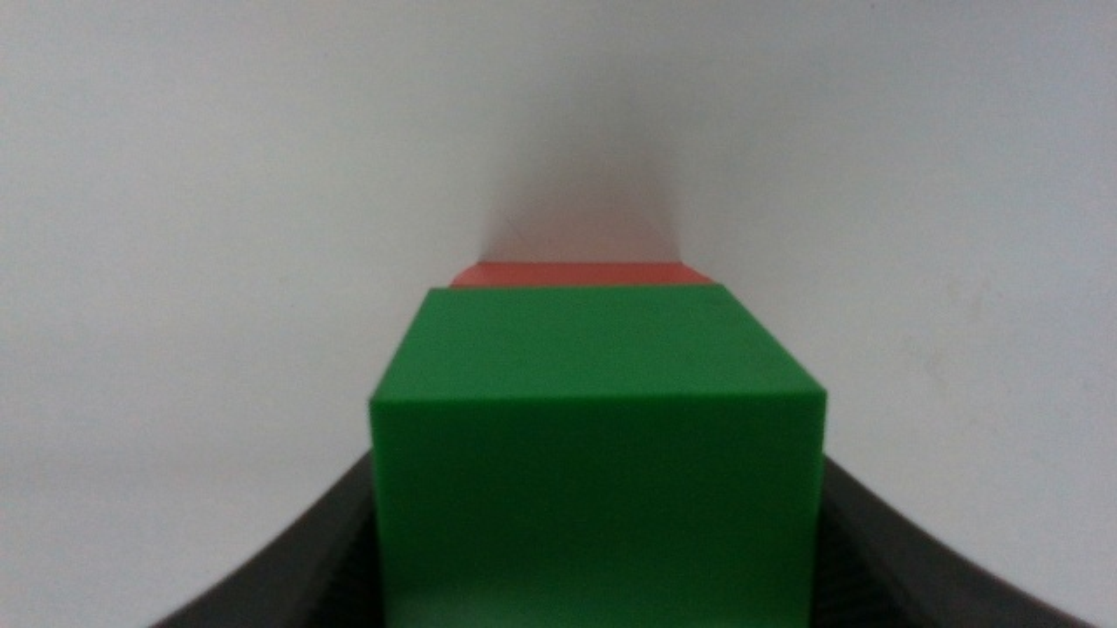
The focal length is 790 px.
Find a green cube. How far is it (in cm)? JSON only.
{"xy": [594, 456], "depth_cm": 9.3}
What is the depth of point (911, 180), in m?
0.186
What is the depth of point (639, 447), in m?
0.094
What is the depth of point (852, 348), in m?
0.191
